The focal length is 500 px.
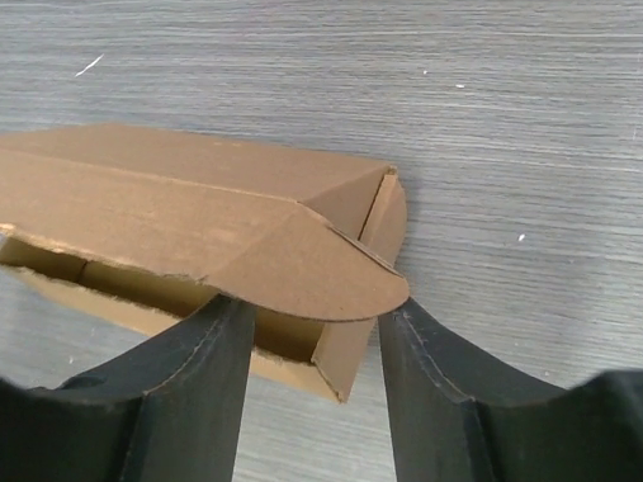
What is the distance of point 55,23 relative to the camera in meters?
0.364

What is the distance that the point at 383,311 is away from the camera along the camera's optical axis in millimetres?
119

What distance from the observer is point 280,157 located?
22.4 centimetres

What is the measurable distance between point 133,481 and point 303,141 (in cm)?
25.0

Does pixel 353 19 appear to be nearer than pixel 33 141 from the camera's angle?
No

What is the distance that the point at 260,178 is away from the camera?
17.2 centimetres

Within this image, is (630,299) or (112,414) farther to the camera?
(630,299)

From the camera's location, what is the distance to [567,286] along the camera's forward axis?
0.244 m

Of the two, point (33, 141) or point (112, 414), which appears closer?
point (112, 414)

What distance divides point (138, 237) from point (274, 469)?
0.193 m

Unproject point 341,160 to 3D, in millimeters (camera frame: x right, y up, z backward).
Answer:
(10, 38, -237)

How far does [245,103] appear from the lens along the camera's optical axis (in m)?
0.310

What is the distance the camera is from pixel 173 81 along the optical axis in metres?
0.327

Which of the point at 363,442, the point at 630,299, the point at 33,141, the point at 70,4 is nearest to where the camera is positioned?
the point at 33,141

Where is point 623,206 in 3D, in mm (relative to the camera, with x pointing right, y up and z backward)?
(149, 17, -243)

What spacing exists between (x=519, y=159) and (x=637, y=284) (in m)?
0.083

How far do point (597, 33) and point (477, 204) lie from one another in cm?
11.1

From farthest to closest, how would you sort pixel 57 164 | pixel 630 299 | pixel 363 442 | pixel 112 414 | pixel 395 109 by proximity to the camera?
pixel 395 109 → pixel 363 442 → pixel 630 299 → pixel 57 164 → pixel 112 414

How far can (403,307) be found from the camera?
4.76 inches

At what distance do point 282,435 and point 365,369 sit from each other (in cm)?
5.9

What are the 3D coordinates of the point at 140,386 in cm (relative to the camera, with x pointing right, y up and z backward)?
(-2.7, -2.1, -7.4)

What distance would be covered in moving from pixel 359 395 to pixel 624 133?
19.1 centimetres

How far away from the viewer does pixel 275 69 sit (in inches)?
12.11
